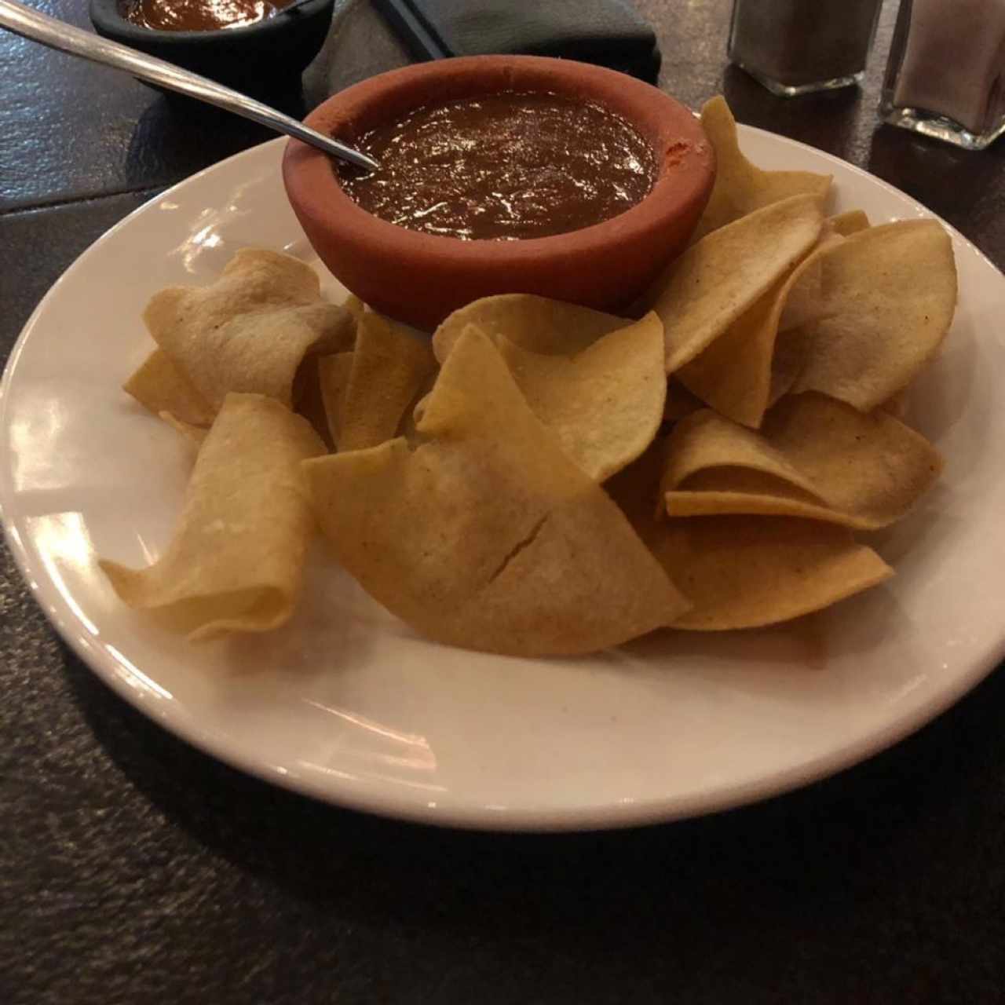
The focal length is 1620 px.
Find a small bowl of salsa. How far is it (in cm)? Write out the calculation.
Pixel: (502, 186)
Opposite edges: (289, 195), (714, 174)
Size in pixels = √((714 - 289)² + (195 - 174)²) = 426 px
Actual size ≈ 11.3 cm
Distance = focal length × actual size / size in pixels = 1620 × 11.3 / 426 = 43.0 cm
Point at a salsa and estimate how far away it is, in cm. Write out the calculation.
Pixel: (502, 167)
Opposite edges: (339, 173), (655, 161)
Size in pixels = √((655 - 339)² + (173 - 161)²) = 316 px
Actual size ≈ 8.5 cm
Distance = focal length × actual size / size in pixels = 1620 × 8.5 / 316 = 43.6 cm
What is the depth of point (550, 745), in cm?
33.5
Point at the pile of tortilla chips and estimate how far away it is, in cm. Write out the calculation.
Pixel: (560, 436)
Opposite edges: (103, 563), (935, 352)
Size in pixels = √((935 - 103)² + (563 - 352)²) = 858 px
Actual size ≈ 20.0 cm
Distance = focal length × actual size / size in pixels = 1620 × 20.0 / 858 = 37.8 cm
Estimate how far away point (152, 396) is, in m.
0.410
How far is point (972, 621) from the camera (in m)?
0.349
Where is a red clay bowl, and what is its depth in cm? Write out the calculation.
Pixel: (499, 264)
Opposite edges: (294, 207), (710, 186)
Size in pixels = √((710 - 294)² + (207 - 186)²) = 417 px
Actual size ≈ 10.7 cm
Distance = focal length × actual size / size in pixels = 1620 × 10.7 / 417 = 41.6 cm
